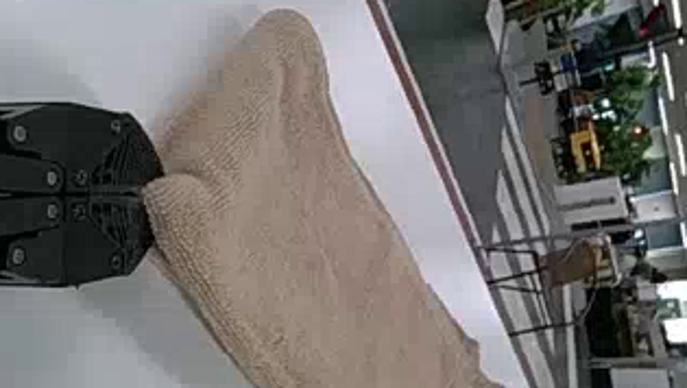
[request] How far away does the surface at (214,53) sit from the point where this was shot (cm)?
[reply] Looks like 27.2 cm.
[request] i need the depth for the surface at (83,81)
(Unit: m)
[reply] Its depth is about 0.196 m.
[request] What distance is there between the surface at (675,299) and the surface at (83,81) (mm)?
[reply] The distance is about 10410 mm.
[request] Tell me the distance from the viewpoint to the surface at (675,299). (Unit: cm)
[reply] Estimated at 853.3 cm.
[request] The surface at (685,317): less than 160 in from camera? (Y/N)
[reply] N.
